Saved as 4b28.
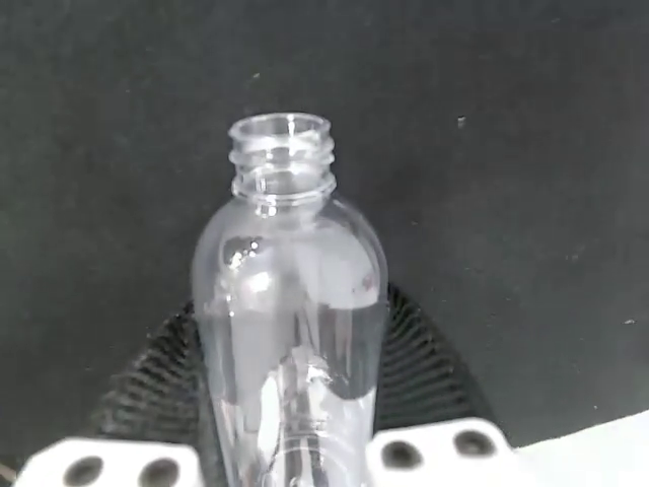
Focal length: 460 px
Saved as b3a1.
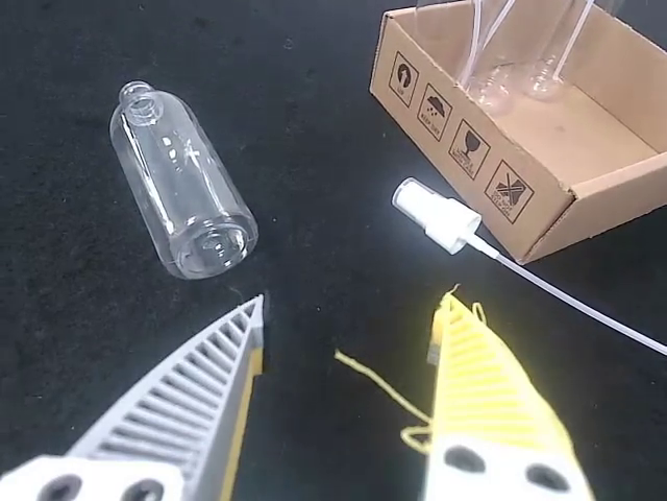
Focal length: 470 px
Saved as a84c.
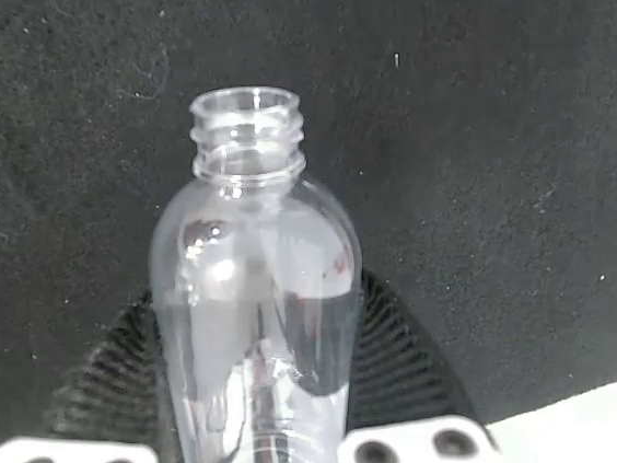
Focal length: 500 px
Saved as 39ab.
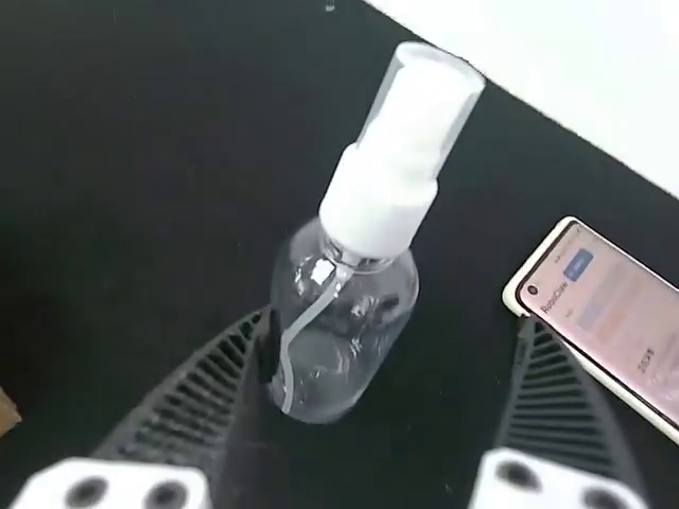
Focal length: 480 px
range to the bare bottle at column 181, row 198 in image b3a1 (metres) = 0.200
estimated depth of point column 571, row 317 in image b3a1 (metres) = 0.223
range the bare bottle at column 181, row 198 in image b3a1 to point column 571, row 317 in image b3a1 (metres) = 0.185
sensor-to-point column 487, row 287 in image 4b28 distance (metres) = 0.172
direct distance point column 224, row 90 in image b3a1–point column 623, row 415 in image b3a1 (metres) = 0.274
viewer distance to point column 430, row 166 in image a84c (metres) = 0.158
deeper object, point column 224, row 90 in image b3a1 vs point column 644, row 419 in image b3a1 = point column 224, row 90 in image b3a1
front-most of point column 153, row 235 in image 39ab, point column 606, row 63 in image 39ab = point column 153, row 235 in image 39ab
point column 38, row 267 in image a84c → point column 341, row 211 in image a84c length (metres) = 0.094
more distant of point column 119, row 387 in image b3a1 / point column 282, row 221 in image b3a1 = point column 282, row 221 in image b3a1
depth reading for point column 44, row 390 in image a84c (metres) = 0.166
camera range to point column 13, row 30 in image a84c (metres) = 0.122
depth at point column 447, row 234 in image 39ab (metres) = 0.249
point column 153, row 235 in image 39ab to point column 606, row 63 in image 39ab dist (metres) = 0.293
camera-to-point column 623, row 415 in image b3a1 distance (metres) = 0.196
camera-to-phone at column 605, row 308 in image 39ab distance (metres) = 0.230
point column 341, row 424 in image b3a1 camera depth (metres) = 0.183
